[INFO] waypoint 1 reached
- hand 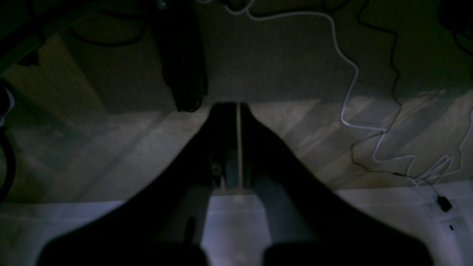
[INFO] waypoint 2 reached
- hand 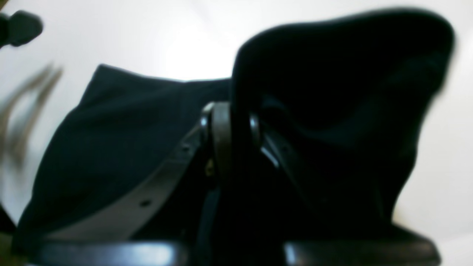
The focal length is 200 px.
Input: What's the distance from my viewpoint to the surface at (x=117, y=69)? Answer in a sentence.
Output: The camera is separated from the surface at (x=117, y=69) by 26.6 cm.
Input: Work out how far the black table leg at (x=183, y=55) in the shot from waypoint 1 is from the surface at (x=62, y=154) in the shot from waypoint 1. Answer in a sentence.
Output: The black table leg at (x=183, y=55) in the shot from waypoint 1 and the surface at (x=62, y=154) in the shot from waypoint 1 are 71.5 cm apart.
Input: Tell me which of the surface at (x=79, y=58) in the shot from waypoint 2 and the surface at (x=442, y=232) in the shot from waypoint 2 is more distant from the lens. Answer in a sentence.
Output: In terms of distance to the camera, between the surface at (x=79, y=58) in the shot from waypoint 2 and the surface at (x=442, y=232) in the shot from waypoint 2 the larger belongs to the surface at (x=79, y=58) in the shot from waypoint 2.
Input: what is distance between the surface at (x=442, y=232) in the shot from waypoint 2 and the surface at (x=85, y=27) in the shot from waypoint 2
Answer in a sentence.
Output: Going straight from the surface at (x=442, y=232) in the shot from waypoint 2 to the surface at (x=85, y=27) in the shot from waypoint 2 covers 50.5 cm.
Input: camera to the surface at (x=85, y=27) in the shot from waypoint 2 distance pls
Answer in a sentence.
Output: The z-distance from the camera to the surface at (x=85, y=27) in the shot from waypoint 2 is 30.0 cm.
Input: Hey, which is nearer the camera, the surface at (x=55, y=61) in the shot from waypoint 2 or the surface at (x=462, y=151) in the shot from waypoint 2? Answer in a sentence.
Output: In the comparison between the surface at (x=55, y=61) in the shot from waypoint 2 and the surface at (x=462, y=151) in the shot from waypoint 2, the closer to the camera is the surface at (x=462, y=151) in the shot from waypoint 2.
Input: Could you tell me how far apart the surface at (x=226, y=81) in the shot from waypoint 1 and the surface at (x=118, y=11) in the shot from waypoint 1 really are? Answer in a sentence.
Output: Going straight from the surface at (x=226, y=81) in the shot from waypoint 1 to the surface at (x=118, y=11) in the shot from waypoint 1 covers 32.0 cm.
